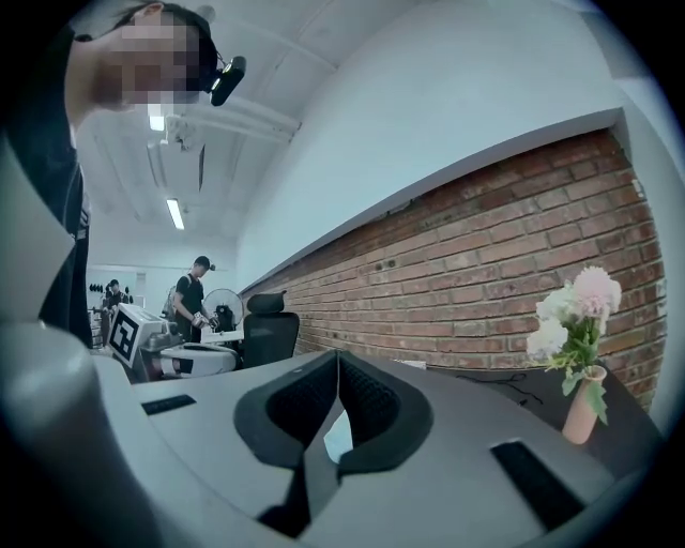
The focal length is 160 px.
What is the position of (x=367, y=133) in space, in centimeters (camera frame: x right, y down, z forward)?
(12.2, -68.3, 64.7)

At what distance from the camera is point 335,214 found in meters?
0.809

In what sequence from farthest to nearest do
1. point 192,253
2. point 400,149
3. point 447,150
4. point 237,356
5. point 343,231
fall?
point 192,253 > point 343,231 > point 400,149 > point 447,150 > point 237,356

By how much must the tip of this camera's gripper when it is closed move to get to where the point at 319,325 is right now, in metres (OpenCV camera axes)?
(-0.159, 0.330, 1.014)

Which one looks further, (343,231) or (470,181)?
(343,231)

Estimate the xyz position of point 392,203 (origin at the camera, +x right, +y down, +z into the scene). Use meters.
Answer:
(0.204, -0.282, 0.623)

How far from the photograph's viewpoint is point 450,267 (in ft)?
1.730

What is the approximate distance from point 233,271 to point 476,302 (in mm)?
4955

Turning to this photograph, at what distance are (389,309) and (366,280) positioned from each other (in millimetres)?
190

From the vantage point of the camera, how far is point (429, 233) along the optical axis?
0.586m

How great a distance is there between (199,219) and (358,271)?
4.352 m

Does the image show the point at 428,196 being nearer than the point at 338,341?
Yes

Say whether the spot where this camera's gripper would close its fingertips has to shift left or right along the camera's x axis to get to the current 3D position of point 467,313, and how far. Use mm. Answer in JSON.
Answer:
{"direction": "right", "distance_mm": 437}

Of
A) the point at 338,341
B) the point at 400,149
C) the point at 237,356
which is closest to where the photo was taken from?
the point at 237,356

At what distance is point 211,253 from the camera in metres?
3.687

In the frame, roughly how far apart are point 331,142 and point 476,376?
1366 millimetres

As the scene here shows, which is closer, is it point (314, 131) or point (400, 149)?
point (400, 149)

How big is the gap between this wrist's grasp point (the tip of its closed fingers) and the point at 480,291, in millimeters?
576

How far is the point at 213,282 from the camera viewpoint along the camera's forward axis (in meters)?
3.658

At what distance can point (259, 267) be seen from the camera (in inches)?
77.31

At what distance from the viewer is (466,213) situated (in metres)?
0.480

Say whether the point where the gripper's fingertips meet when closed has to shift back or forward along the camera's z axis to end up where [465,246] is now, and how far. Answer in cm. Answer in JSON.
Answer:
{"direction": "forward", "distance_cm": 38.0}

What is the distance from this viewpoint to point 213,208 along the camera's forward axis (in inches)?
111.93

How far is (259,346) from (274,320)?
222mm

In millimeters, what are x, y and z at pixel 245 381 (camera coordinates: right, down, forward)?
(-45, 51, 61)

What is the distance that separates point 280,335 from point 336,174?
1042mm

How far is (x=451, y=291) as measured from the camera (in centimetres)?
52.0
